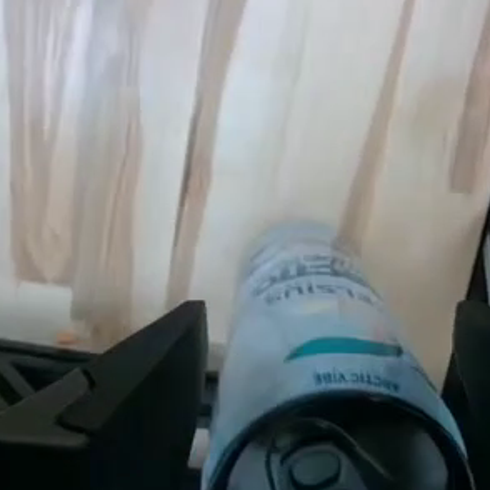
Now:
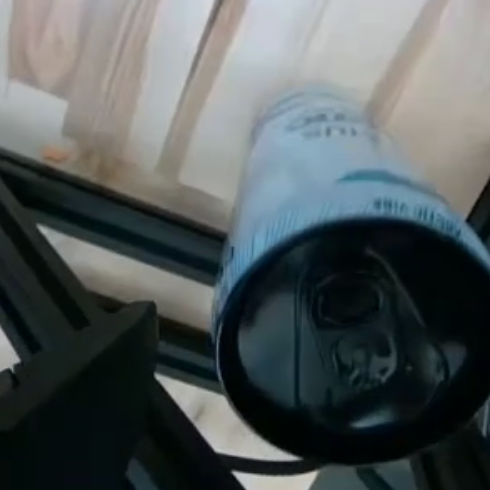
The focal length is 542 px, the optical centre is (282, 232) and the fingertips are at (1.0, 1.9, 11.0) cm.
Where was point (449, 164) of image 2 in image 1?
[427, 270]
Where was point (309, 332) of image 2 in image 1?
out of view
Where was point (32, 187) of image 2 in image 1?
[48, 374]
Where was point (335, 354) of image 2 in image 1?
out of view
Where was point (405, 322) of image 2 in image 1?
[374, 479]
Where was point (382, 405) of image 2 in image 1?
out of view
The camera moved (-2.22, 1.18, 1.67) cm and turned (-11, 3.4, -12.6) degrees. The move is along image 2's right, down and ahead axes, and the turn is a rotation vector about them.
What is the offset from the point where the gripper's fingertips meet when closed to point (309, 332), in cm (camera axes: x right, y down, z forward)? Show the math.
Match in image 1: out of view, so can't triangulate
Depth ≈ 11.5 cm
Right of the camera = (x − centre x) × depth ÷ focal length = (309 − 282) × 11.5 ÷ 542 = 0.6 cm
Down from the camera = (y − centre y) × depth ÷ focal length = (332 − 232) × 11.5 ÷ 542 = 2.1 cm
From the fingertips = (right, down, depth) − fingertips = (0.6, 2.1, 11.5) − (1.0, 1.9, 11.0) = (-0.4, 0.2, 0.5) cm
Would the fingertips close on that exact spot? yes
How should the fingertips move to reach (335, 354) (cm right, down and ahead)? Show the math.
Match in image 1: out of view, so can't triangulate
Depth ≈ 11.5 cm
Right of the camera = (x − centre x) × depth ÷ focal length = (335 − 282) × 11.5 ÷ 542 = 1.1 cm
Down from the camera = (y − centre y) × depth ÷ focal length = (354 − 232) × 11.5 ÷ 542 = 2.6 cm
From the fingertips = (right, down, depth) − fingertips = (1.1, 2.6, 11.5) − (1.0, 1.9, 11.0) = (0.1, 0.7, 0.5) cm
Would the fingertips close on that exact spot? yes
